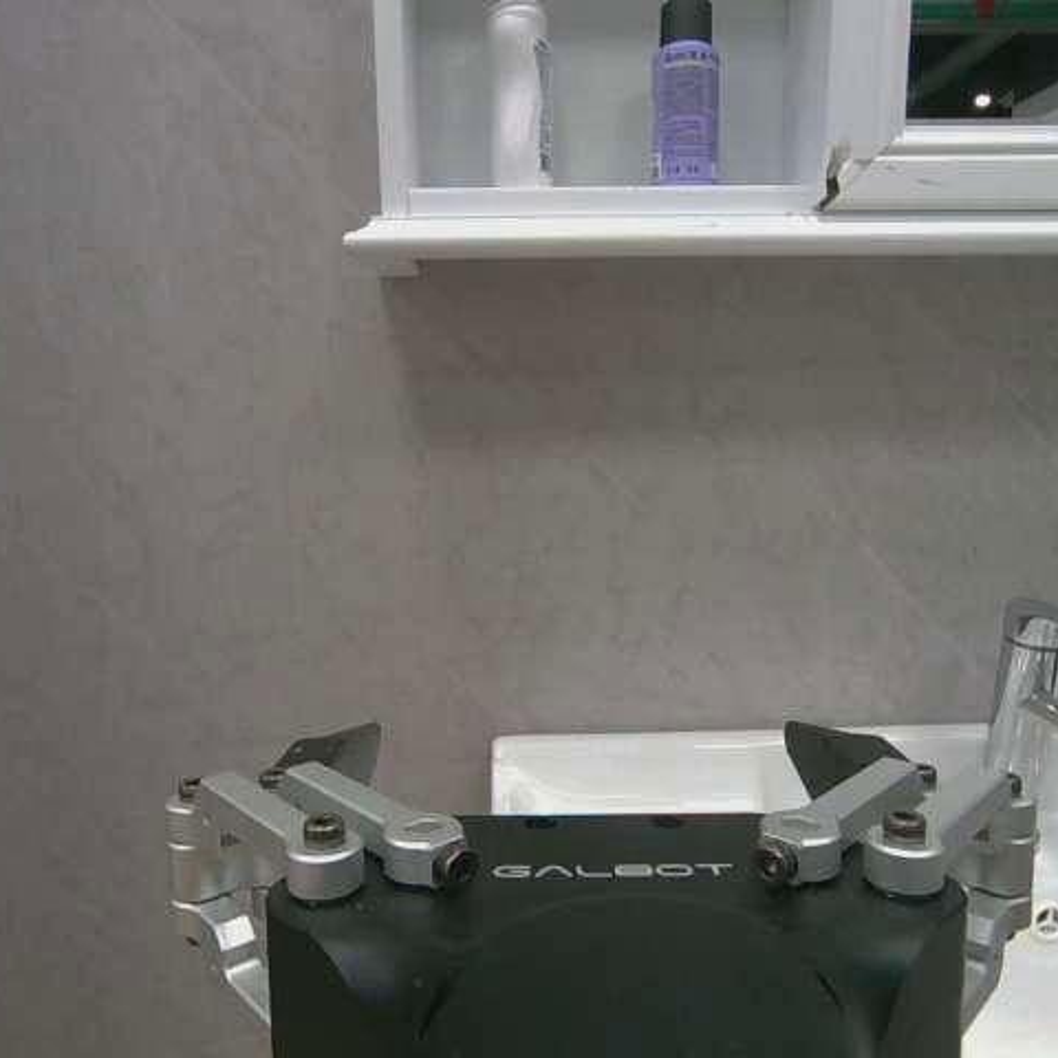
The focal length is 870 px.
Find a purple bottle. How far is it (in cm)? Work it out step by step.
Location: (684, 65)
Opposite edges: (653, 92), (719, 92)
Apparent size = 719 − 653 = 66 px
Actual size ≈ 4.3 cm
Distance from the camera = focal length × actual size ÷ apparent size = 870 × 4.3 ÷ 66 = 56.7 cm
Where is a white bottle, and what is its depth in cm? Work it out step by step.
Location: (523, 164)
Opposite edges: (495, 94), (550, 93)
Apparent size = √((550 − 495)² + (94 − 93)²) = 55 px
Actual size ≈ 3.6 cm
Distance from the camera = focal length × actual size ÷ apparent size = 870 × 3.6 ÷ 55 = 56.9 cm
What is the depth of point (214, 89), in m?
0.630
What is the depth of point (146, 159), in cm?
63.9
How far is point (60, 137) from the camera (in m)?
0.635
